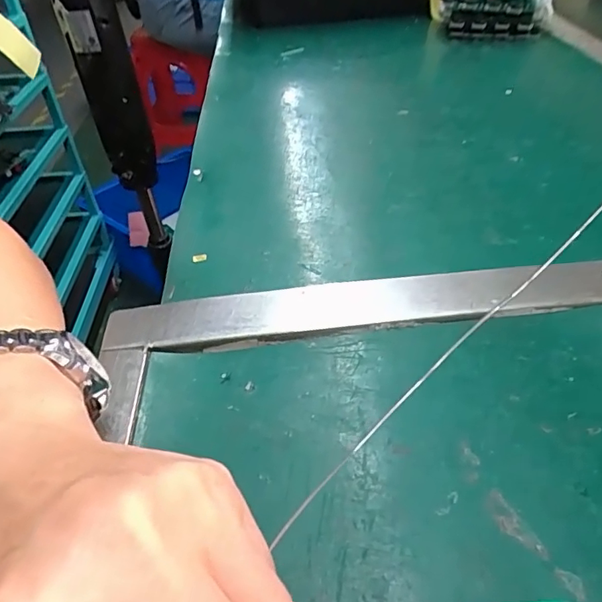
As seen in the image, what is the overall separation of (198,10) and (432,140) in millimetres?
1601

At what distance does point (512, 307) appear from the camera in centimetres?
25.6

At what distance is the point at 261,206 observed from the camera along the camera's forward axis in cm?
34.6

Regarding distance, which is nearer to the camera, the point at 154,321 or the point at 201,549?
the point at 201,549

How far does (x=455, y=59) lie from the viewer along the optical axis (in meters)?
0.583

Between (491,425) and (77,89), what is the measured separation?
53.88 inches

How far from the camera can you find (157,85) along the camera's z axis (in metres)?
2.149

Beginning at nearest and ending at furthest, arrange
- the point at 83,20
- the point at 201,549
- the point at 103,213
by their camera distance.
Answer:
the point at 201,549, the point at 83,20, the point at 103,213

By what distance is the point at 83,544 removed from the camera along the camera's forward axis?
9.4cm

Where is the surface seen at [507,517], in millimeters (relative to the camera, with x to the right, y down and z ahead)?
(76, 80, 186)

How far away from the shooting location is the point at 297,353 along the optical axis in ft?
0.825

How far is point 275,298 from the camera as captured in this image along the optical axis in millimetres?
273

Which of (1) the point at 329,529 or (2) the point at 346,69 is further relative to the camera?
(2) the point at 346,69

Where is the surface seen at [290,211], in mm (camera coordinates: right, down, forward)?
(-7, -60, 341)

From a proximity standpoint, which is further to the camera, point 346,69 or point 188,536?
point 346,69

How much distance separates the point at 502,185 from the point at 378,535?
25.5cm

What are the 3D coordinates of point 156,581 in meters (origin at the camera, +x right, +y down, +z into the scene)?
(-0.027, 0.052, 0.094)

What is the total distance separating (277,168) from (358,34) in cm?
36.6

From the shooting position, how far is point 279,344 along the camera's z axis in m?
0.256

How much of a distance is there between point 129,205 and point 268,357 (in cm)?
136.2

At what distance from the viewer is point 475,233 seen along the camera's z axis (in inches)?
12.18

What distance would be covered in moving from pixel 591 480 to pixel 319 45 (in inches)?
23.16

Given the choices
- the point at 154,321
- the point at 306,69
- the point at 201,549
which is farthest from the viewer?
the point at 306,69
